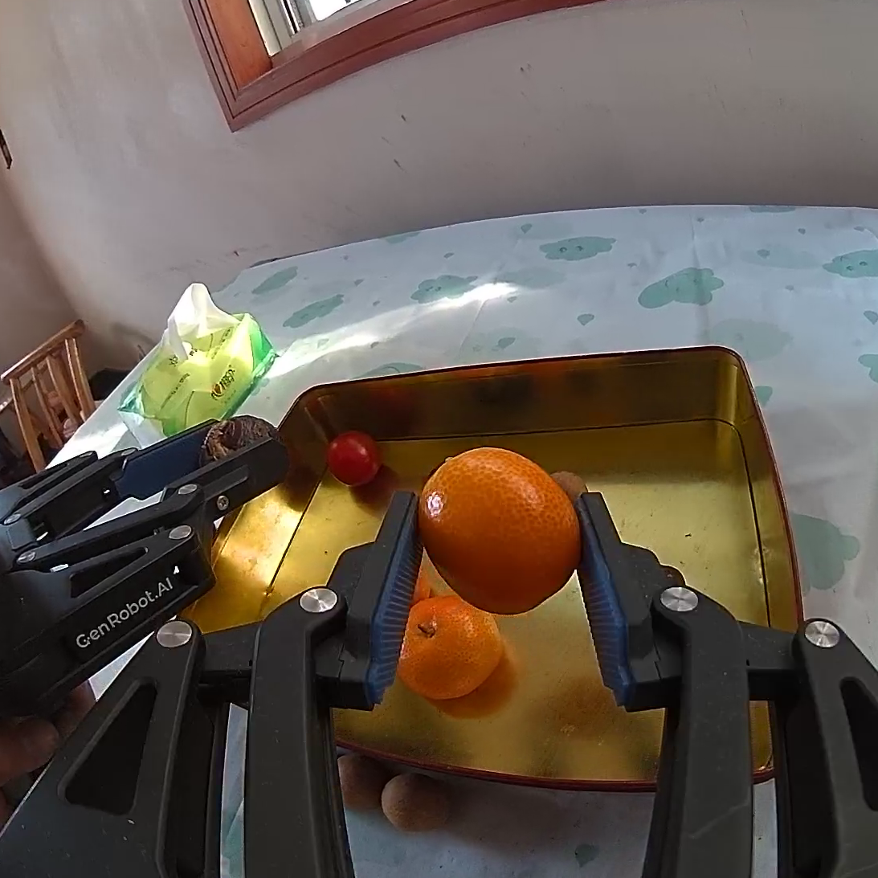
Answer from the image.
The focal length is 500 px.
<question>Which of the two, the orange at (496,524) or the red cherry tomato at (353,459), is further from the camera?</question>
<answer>the red cherry tomato</answer>
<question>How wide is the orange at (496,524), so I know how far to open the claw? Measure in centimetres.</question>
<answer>3.9 centimeters</answer>
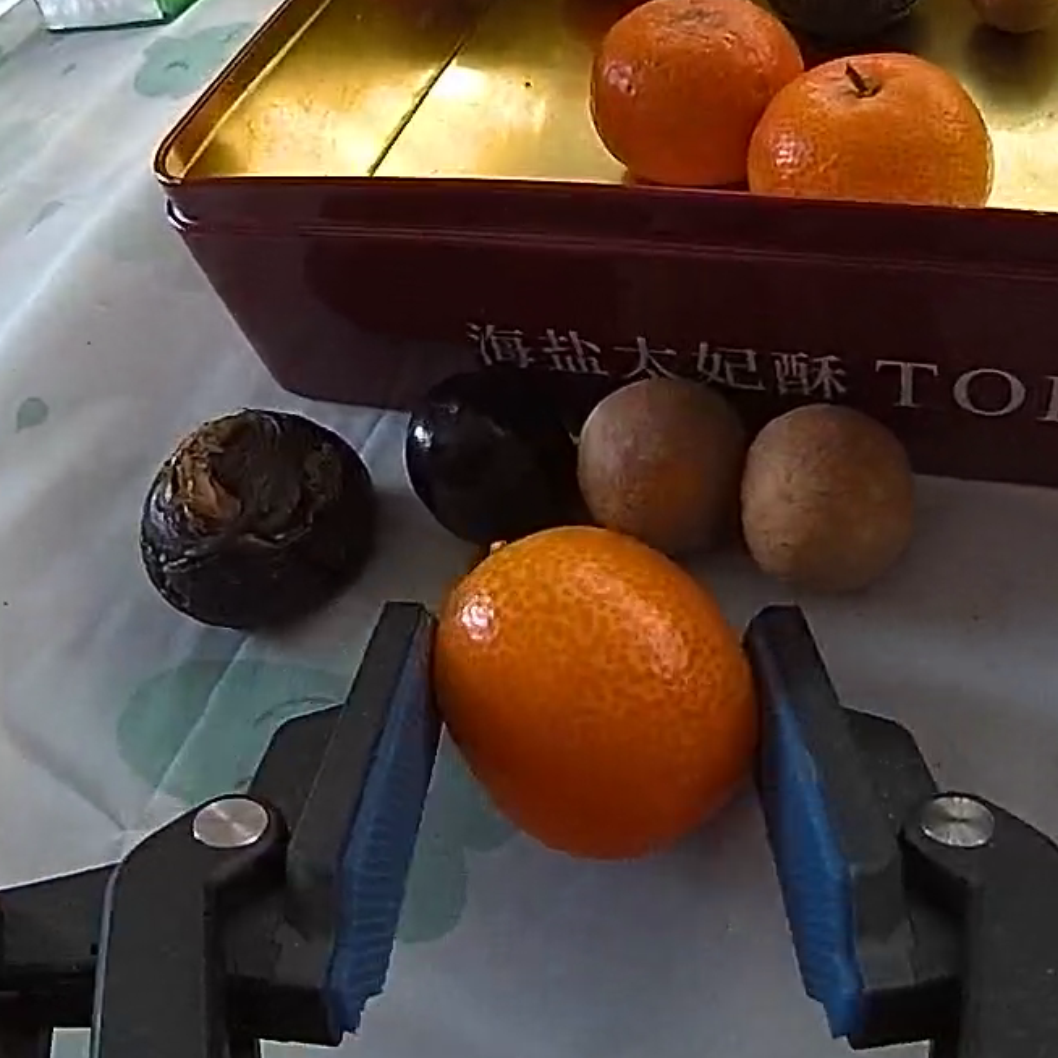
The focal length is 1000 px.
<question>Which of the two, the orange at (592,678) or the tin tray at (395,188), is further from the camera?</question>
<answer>the tin tray</answer>
